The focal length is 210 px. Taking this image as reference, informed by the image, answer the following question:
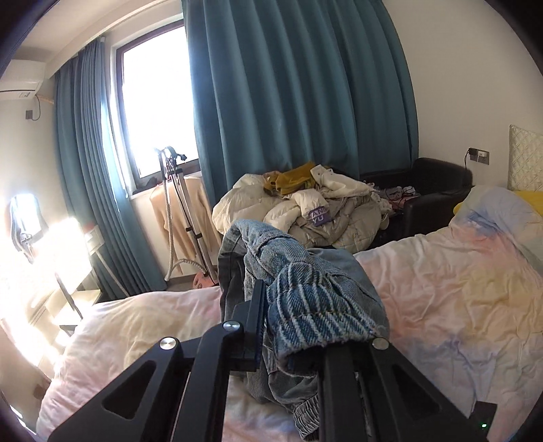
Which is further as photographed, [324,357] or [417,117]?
[417,117]

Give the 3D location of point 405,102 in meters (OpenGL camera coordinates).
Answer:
(1.111, 1.072, -1.200)

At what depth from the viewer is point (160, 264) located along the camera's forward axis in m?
1.559

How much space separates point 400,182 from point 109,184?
224.1 cm

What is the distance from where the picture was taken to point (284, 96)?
1143 millimetres

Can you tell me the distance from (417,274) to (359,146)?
1183 mm

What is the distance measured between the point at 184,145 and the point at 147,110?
0.458 meters

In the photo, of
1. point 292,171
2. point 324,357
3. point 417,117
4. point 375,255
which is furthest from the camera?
point 417,117

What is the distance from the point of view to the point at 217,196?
134.6cm

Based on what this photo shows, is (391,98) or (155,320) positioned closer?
(155,320)

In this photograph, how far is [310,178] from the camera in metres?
1.009

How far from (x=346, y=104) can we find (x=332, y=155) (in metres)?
0.391

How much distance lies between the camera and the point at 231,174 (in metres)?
1.287

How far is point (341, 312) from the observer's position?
79 millimetres

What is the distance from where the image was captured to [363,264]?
50.3 centimetres

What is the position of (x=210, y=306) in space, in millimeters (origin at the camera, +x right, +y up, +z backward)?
(-142, -173, -455)

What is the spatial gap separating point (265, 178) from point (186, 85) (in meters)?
0.956

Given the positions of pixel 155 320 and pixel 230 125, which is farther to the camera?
pixel 230 125

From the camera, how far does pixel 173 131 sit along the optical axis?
1.300 metres

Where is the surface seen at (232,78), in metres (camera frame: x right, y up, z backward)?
(-0.247, 0.989, -1.055)

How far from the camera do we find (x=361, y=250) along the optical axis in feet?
3.075

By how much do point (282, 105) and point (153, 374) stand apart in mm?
1411

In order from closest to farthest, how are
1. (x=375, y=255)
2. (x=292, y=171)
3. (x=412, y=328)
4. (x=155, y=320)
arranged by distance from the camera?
(x=412, y=328) → (x=155, y=320) → (x=375, y=255) → (x=292, y=171)
